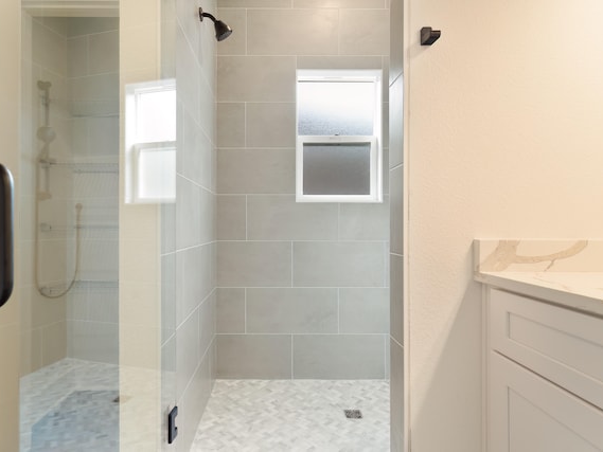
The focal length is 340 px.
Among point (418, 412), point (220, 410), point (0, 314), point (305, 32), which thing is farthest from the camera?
point (305, 32)

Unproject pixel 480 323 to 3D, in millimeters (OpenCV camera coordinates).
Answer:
(571, 311, 1085)

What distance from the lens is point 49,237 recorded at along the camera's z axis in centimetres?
74

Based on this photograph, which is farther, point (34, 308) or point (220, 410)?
point (220, 410)

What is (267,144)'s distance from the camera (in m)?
2.46

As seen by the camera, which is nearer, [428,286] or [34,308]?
[34,308]

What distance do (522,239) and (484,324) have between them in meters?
0.29

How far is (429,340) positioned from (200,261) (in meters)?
1.31

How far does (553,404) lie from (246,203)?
2.02m

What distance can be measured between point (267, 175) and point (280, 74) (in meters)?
0.73

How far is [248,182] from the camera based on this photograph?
245 centimetres

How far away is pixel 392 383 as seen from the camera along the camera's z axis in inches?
47.0

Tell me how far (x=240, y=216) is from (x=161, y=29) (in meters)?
1.41

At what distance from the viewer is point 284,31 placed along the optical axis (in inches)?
95.8

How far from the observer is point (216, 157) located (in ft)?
7.97

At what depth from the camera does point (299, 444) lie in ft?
5.57

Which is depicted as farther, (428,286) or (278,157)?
(278,157)

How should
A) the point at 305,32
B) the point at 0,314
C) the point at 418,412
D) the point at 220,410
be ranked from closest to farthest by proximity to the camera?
the point at 0,314, the point at 418,412, the point at 220,410, the point at 305,32

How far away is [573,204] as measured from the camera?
1095mm

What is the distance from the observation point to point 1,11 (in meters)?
0.64

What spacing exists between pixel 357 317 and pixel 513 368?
1565 mm

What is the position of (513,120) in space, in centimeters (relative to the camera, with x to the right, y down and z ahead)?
(68, -34, 109)

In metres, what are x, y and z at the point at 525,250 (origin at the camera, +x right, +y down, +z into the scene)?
(0.70, 0.08, 1.07)
